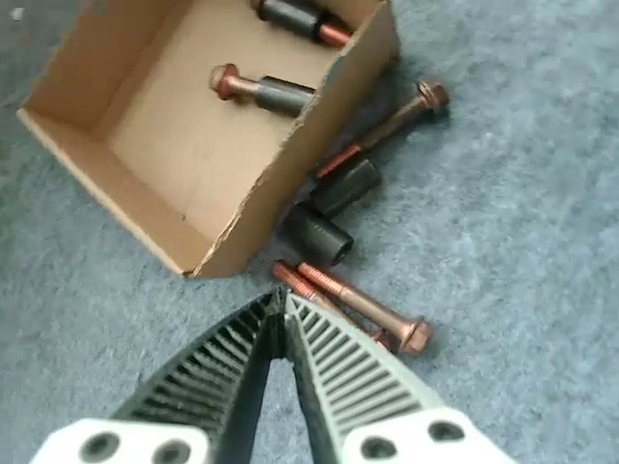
Could you estimate how far point (163, 147) is from the camera, in millimetres? A rough figure will do. Answer in a sentence.
=> Its depth is about 274 mm.
From the camera, how far is point (381, 217), in millimetres? A rough figure will do. Tell me briefly.
=> Roughly 222 mm.
What is the distance between the camera and point (330, 59), in millimetres? A rough figure will do. Tell me briefly.
=> About 239 mm from the camera.
How far is point (329, 321) from where the picture was taken, in millimetres? A rough figure will do. Tell me briefly.
=> About 113 mm.
What's the depth of point (576, 406) in this frame, in millimetres? A rough figure will do. Tell me briefly.
=> Around 184 mm.
